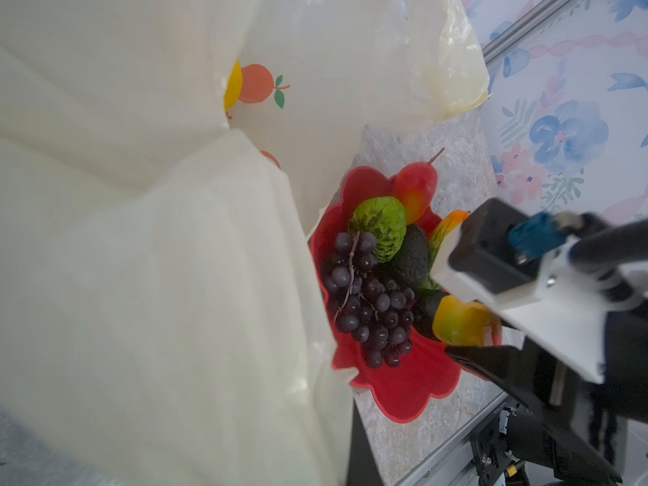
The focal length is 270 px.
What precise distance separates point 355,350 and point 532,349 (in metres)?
0.165

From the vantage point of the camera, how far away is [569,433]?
4.71 inches

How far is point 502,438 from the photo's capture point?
39.8 centimetres

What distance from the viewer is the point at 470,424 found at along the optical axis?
38.1 cm

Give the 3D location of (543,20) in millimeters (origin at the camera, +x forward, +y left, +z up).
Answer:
(625, -525, 496)

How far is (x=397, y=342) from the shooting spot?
0.274 meters

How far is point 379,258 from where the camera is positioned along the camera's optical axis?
300 millimetres

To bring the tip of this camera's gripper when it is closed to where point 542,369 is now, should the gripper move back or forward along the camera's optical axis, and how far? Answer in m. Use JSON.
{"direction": "forward", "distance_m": 0.048}

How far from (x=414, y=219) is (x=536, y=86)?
0.616 m

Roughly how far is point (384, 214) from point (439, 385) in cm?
18.8

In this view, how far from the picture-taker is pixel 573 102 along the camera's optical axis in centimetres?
58.5

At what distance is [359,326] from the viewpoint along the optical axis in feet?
0.861

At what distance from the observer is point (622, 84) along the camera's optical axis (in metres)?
0.522

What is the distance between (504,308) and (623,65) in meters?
0.758

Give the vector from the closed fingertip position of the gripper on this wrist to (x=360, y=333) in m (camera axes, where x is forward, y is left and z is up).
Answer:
(0.169, -0.030, -0.030)

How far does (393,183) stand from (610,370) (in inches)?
9.55

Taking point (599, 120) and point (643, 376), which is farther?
point (599, 120)

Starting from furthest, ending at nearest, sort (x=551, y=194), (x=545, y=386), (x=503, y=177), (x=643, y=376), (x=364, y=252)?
(x=503, y=177), (x=551, y=194), (x=364, y=252), (x=545, y=386), (x=643, y=376)

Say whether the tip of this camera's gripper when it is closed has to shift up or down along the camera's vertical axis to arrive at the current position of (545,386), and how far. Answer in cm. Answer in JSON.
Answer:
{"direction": "down", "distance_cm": 2.1}

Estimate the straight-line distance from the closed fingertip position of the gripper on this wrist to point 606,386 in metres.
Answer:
0.138

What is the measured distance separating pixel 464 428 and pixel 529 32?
0.847m

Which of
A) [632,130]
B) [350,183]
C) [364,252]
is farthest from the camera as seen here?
[632,130]

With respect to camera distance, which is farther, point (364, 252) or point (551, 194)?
point (551, 194)

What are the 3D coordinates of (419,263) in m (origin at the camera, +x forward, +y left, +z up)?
(0.311, -0.112, -0.023)

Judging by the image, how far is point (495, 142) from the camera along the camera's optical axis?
28.33 inches

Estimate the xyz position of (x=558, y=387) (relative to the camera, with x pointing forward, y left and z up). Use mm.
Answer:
(128, -119, -68)
